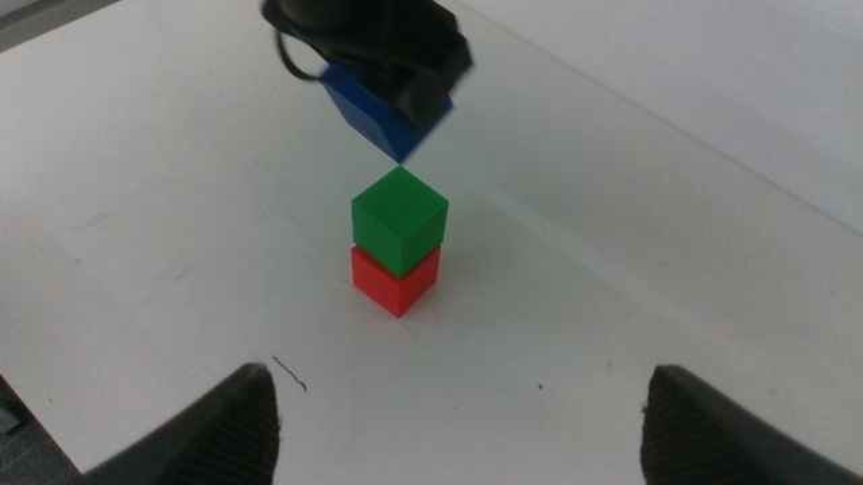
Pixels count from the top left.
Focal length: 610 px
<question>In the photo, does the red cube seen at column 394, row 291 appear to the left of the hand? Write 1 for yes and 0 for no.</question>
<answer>1</answer>
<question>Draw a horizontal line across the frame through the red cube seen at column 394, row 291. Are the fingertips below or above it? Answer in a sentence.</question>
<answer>The fingertips appear below the red cube seen at column 394, row 291 in the frame.</answer>
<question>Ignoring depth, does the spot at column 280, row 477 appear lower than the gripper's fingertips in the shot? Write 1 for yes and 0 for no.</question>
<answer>1.</answer>
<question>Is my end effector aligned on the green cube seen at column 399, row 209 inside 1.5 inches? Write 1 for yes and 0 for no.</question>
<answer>0</answer>
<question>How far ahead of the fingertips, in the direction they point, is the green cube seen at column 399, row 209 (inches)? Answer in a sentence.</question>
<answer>The approach-axis offset between the TCP and the green cube seen at column 399, row 209 is 12.0 inches.</answer>
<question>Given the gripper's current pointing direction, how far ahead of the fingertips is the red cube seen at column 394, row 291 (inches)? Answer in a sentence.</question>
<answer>Looking down the gripper's axis, the fingertips are behind the red cube seen at column 394, row 291 by 12.8 inches.</answer>
